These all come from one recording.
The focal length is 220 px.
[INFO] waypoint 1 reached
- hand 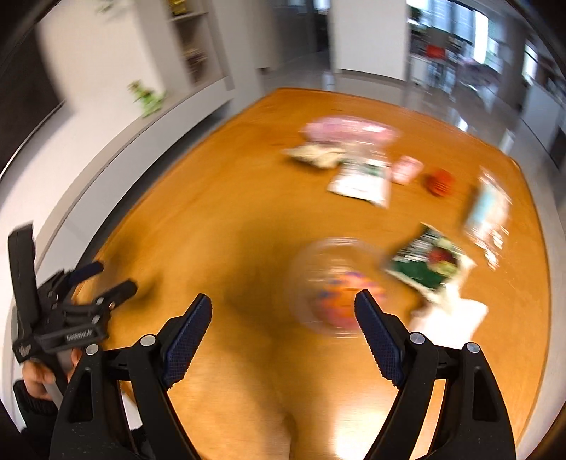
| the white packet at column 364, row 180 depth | 25.6 centimeters. |
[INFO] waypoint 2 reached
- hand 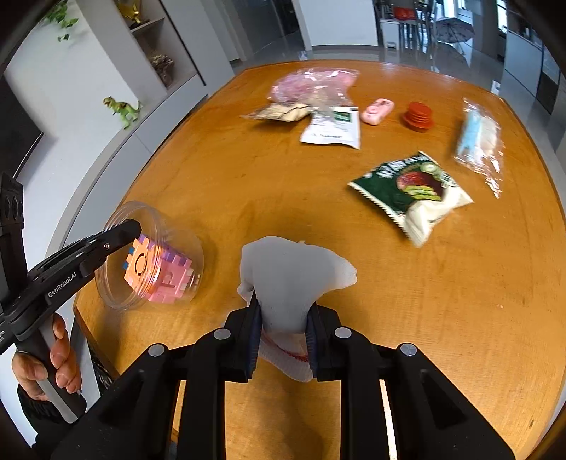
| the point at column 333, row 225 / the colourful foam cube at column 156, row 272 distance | 15.3 centimeters. |
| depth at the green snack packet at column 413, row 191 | 16.1 centimeters. |
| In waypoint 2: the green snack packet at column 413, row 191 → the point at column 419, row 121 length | 14.1 centimeters. |
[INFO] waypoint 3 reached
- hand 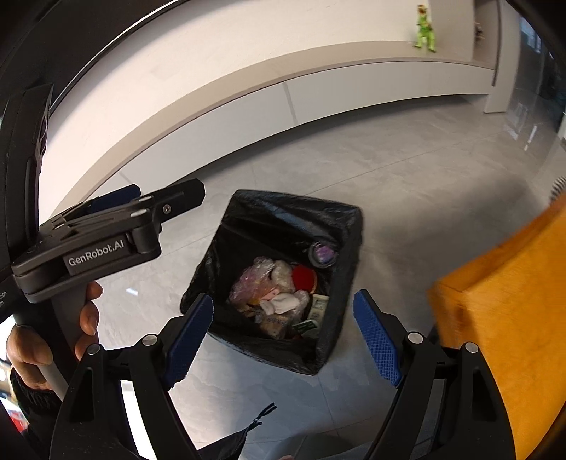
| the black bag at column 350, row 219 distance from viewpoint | 42.1 centimeters. |
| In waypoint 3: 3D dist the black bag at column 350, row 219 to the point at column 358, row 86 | 52.2 centimeters. |
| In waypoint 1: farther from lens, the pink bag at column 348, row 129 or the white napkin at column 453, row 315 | The pink bag. |
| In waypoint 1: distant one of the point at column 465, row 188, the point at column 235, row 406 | The point at column 465, row 188. |
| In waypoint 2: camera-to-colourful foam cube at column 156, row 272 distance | 13.2 centimeters. |
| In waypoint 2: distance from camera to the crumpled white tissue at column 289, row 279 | 11.0 centimeters. |
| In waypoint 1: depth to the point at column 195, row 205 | 29.2 centimeters. |
